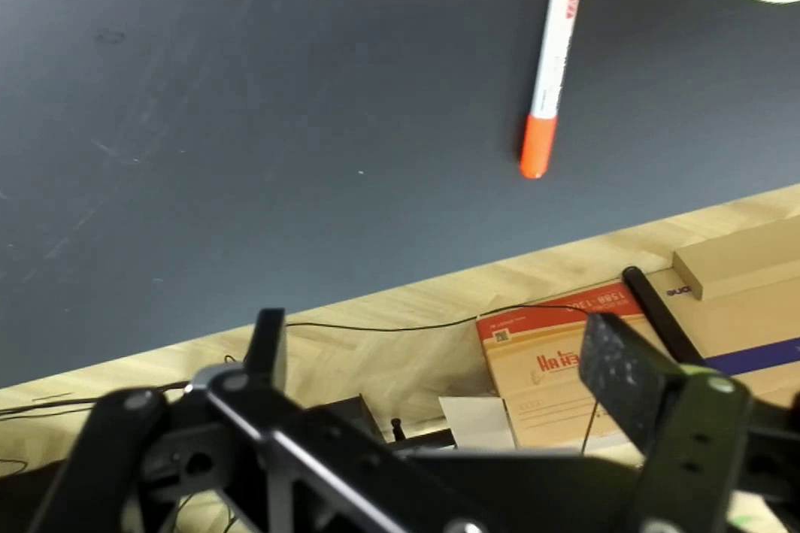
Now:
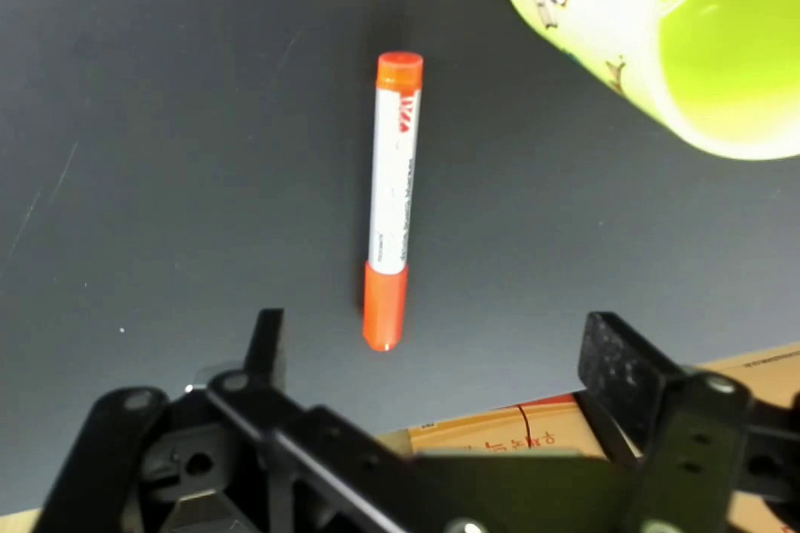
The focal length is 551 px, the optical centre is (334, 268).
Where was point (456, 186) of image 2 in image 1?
[593, 55]
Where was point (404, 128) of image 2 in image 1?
[568, 16]
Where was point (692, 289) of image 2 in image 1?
[755, 130]
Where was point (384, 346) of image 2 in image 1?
[535, 175]
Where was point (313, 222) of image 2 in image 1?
[496, 86]
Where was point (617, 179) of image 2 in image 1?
[703, 45]
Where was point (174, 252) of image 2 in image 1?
[405, 110]
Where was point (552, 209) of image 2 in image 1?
[657, 70]
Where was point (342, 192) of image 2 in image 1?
[518, 62]
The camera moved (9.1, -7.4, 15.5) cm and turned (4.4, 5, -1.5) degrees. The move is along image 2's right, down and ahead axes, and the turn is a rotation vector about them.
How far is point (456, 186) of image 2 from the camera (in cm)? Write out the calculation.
In image 1: (593, 55)
Lens distortion: small
Corrected for the turn = (593, 55) rotated by (-4.4, -5, 1.5) degrees = (535, 115)
Parallax in x = 535 - 456 = 79 px
Pixels from centre = 535 - 334 = 201 px
Depth = (focal length * move right - pixels from centre * move ahead) / parallax = (551 * 9.1 - 201 * 15.5) / 79 = (5014.1 - 3115.5) / 79 = 1898.6 / 79 = 24.0 cm
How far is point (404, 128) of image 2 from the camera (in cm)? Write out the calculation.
In image 1: (568, 16)
Lens distortion: small
Corrected for the turn = (568, 16) rotated by (-4.4, -5, 1.5) degrees = (513, 78)
Parallax in x = 513 - 404 = 109 px
Pixels from centre = 513 - 334 = 179 px
Depth = (focal length * move right - pixels from centre * move ahead) / parallax = (551 * 9.1 - 179 * 15.5) / 109 = (5014.1 - 2774.5) / 109 = 2239.6 / 109 = 20.5 cm
